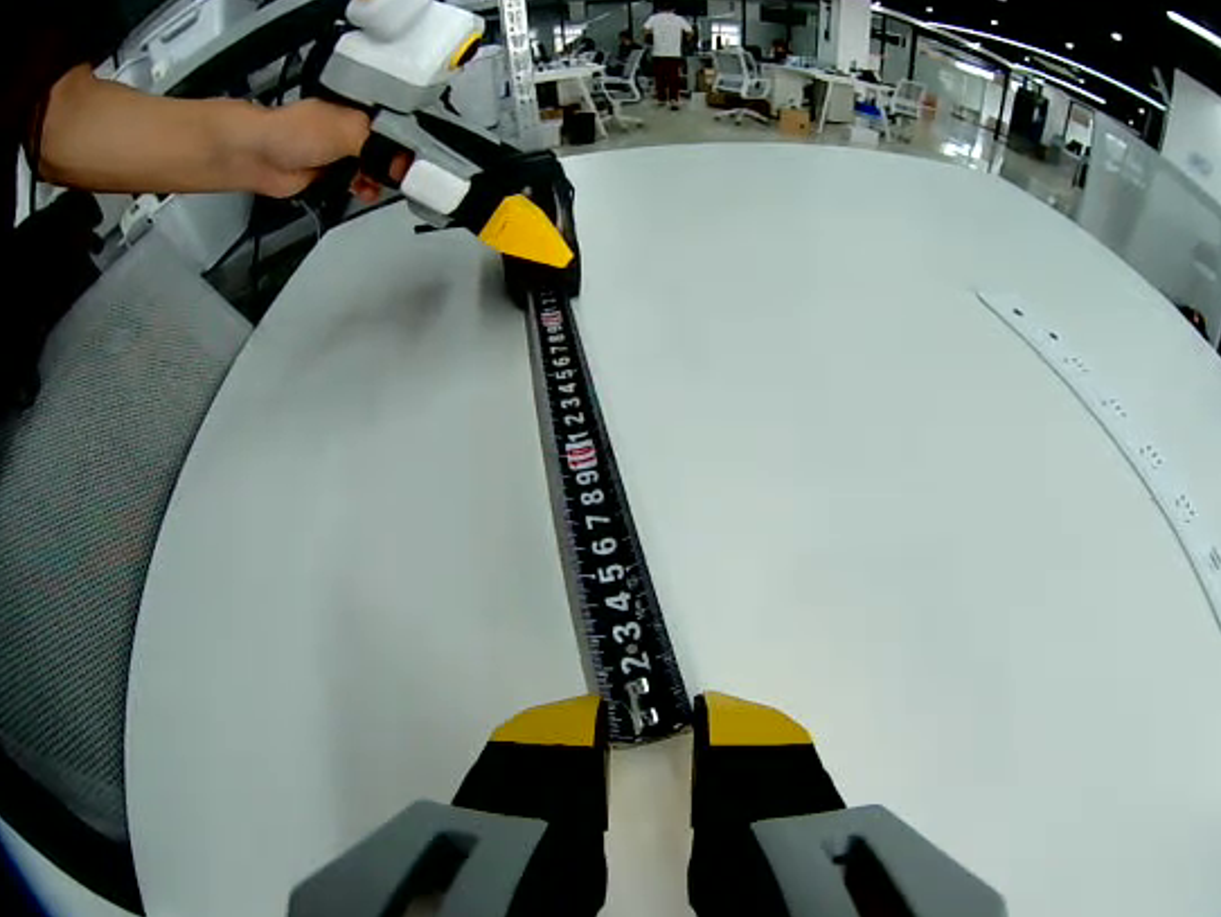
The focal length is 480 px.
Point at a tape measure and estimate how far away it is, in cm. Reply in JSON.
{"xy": [620, 627], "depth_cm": 12.2}
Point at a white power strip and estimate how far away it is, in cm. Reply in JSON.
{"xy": [1017, 314], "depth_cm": 27.5}
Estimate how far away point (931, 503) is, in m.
0.174
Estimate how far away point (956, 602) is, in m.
0.146
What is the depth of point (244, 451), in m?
0.204
